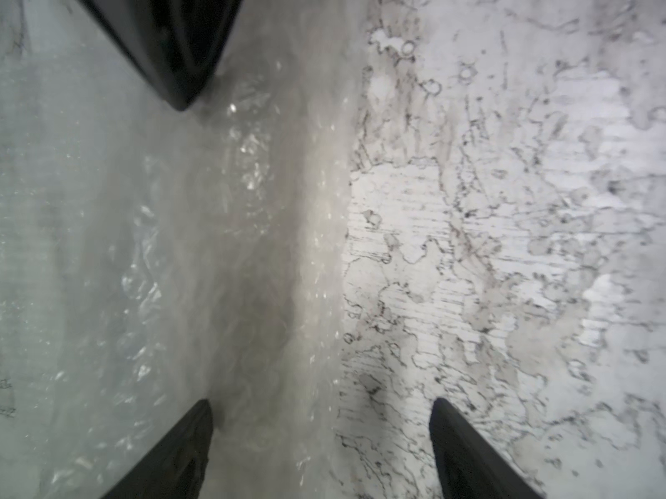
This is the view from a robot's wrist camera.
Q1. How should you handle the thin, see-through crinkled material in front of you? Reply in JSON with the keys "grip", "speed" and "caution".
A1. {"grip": "pinch a fold lightly between the fingertips", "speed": "slow", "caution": "avoid snagging or tearing it"}

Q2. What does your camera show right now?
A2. A crinkled, translucent plastic-like sheet or bag lies on a white and grey mottled surface, with a dark object at the top left and two dark gripper tips at the bottom.

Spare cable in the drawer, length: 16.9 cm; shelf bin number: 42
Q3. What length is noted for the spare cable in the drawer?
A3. 16.9 cm

Q4. Now determine: the surface at (71,177) or the surface at (421,460), which is farther from the camera?
A4. The surface at (71,177).

Q5. If you measured straight from the surface at (584,87) to the white marble-patterned desk seen at (512,216) with a ruler, what would you get (mm)?
A5. 48 mm.

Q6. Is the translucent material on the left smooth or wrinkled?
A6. It is wrinkled, with many small creases catching the light.

